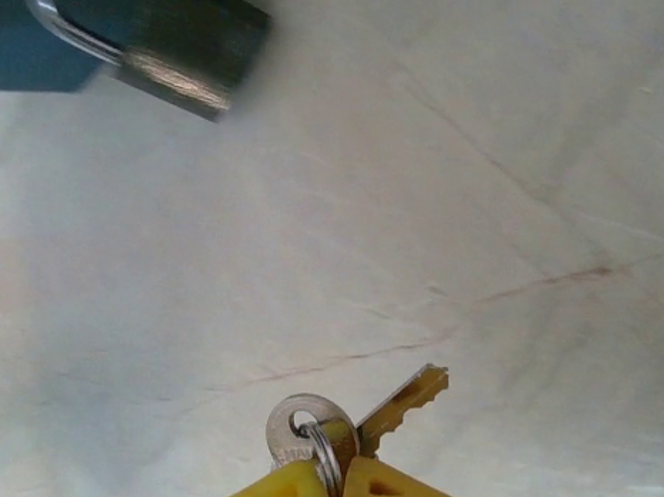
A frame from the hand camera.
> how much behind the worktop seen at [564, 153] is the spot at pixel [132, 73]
About 1.3 in
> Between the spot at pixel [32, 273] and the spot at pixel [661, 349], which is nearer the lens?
The spot at pixel [661, 349]
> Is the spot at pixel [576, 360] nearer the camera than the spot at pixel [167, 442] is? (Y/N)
Y
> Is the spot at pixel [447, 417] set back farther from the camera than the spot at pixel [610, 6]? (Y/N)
Y
